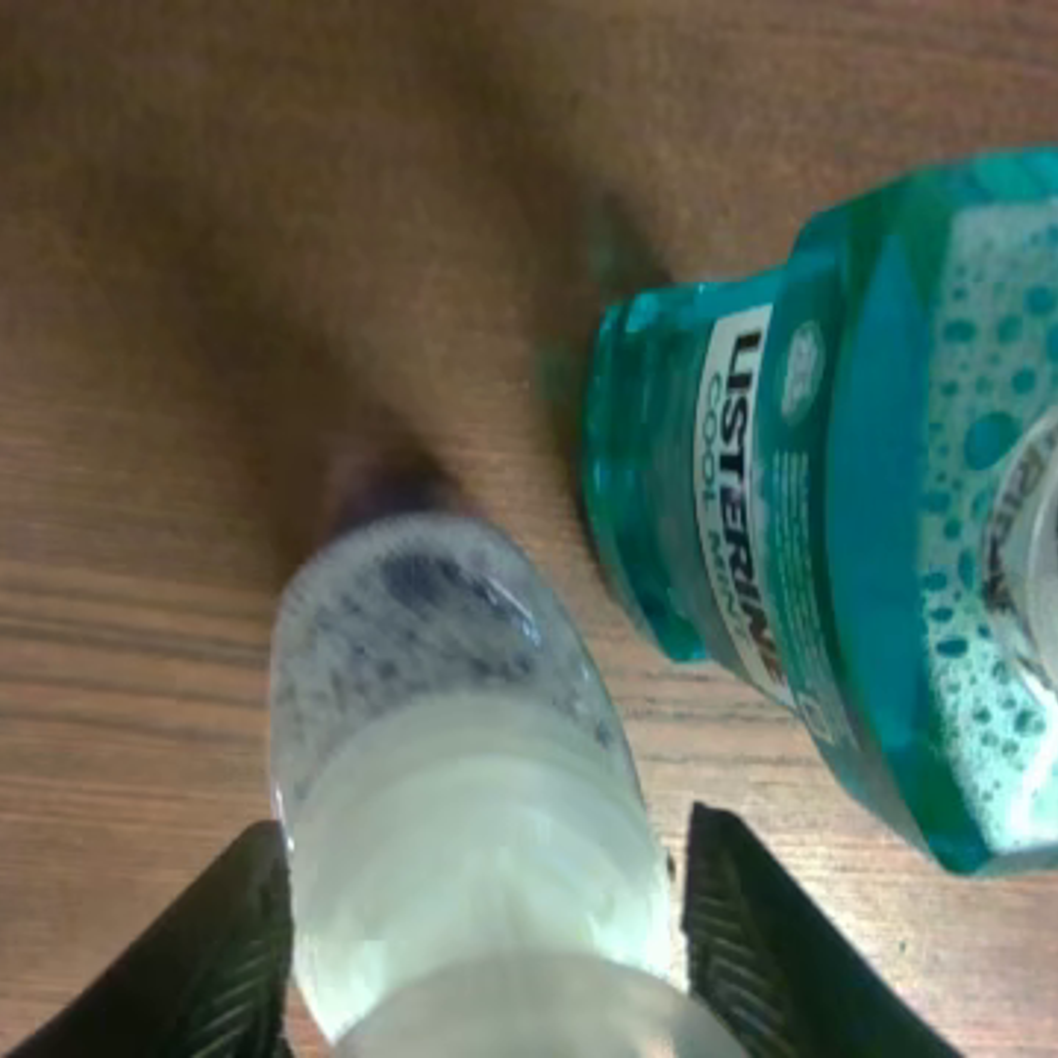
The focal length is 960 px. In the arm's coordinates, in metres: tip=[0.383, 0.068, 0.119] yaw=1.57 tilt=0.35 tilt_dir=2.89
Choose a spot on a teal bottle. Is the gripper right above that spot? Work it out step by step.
Teal bottle: pixel (821, 392)
Going straight down, the gripper lands at: (402, 630)
Gap right in the picture ≈ 0.039 m
Gap up in the picture ≈ 0.048 m
Picture right, in the arm's axes = (cos(yaw), sin(yaw)) = (cos(1.57), sin(1.57)) = (0.001, 1.000)
Picture up, in the arm's axes = (-sin(yaw), cos(yaw)) = (-1.000, 0.001)
Move = gap right * picture right + gap up * picture up = 0.039 * (0.001, 1.000) + 0.048 * (-1.000, 0.001) = (-0.048, 0.039) m
New position = tip + move = (0.383, 0.068) + (-0.048, 0.039) = (0.335, 0.107) m
Length of the move = sqrt((-0.048)^2 + 0.039^2) = 0.062 m
Lined up (within 0.02 m)? 0.062 >= 0.02, so no
